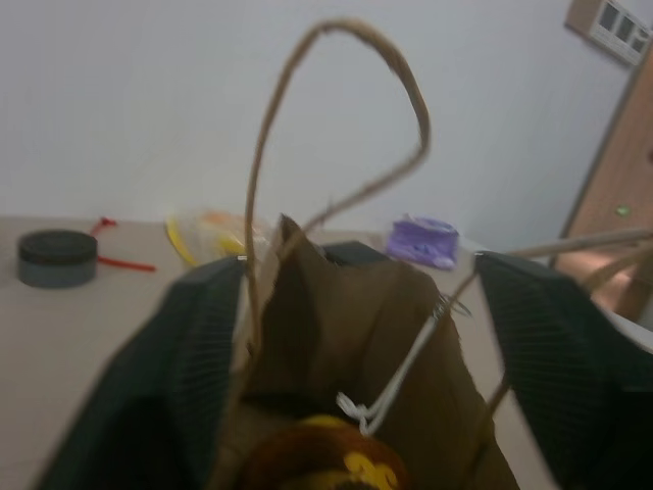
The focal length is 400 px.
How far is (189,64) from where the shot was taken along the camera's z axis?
50.6 centimetres

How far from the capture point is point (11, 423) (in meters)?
0.229

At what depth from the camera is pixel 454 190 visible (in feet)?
2.756

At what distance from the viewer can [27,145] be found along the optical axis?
17.83 inches

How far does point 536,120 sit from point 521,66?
0.136 meters

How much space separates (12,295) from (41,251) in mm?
43

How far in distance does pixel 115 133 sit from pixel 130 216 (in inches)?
4.38

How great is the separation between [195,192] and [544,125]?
0.793 metres

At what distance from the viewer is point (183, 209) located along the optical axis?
571 mm

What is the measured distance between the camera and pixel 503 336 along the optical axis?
87 millimetres

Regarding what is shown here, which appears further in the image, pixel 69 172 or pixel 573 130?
pixel 573 130

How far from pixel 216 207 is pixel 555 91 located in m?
0.793

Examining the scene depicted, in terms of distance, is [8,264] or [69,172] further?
[69,172]

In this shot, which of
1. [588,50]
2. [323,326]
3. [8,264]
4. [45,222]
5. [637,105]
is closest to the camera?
[323,326]

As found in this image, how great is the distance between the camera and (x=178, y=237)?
0.499m

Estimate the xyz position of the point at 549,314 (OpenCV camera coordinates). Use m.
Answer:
(0.040, 0.012, 0.071)

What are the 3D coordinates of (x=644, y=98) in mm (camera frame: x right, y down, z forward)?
(891, -417, 1106)

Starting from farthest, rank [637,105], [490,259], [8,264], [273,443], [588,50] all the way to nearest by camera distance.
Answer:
1. [637,105]
2. [588,50]
3. [8,264]
4. [273,443]
5. [490,259]

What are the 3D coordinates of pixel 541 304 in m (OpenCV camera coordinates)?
(0.040, 0.011, 0.074)

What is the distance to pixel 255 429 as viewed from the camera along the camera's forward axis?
24.2 centimetres

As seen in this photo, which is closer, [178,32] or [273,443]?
[273,443]

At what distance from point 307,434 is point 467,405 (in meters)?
0.072

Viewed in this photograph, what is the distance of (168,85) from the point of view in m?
0.503
